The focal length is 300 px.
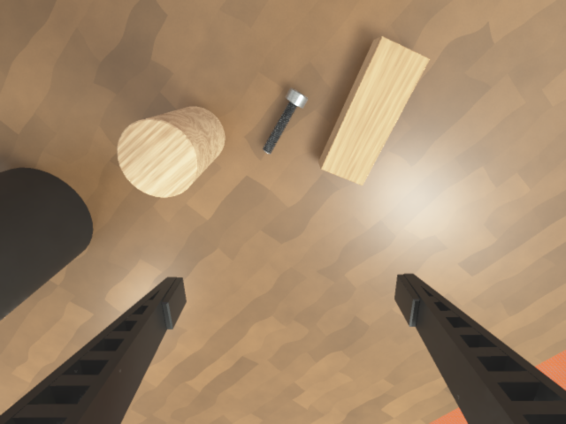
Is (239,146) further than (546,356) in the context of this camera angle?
No

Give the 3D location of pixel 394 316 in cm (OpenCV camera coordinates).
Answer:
(11.4, 10.6, 30.7)

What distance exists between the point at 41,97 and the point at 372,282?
0.316 m

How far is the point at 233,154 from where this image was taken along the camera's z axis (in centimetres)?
24.3

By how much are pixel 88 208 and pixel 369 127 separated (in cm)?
24.3

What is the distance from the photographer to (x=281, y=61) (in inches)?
8.47

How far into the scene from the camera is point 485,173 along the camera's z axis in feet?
0.804

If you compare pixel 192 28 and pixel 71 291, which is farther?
pixel 71 291

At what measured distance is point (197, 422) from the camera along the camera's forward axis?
38.3cm

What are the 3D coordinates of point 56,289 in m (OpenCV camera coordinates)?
(-0.226, 0.077, 0.302)

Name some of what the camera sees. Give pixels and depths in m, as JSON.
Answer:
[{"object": "block", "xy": [371, 109], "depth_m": 0.207}, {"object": "bolt", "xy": [285, 117], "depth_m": 0.221}, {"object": "cylinder", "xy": [170, 150], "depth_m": 0.163}]

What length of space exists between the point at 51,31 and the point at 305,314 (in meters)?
0.310

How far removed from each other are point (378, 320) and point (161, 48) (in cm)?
30.7

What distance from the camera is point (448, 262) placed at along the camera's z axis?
0.918 ft

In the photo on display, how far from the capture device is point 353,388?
35.1 cm

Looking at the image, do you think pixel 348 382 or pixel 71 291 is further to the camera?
pixel 348 382

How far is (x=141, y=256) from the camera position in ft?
0.932

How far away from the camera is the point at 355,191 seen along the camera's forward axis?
9.98 inches
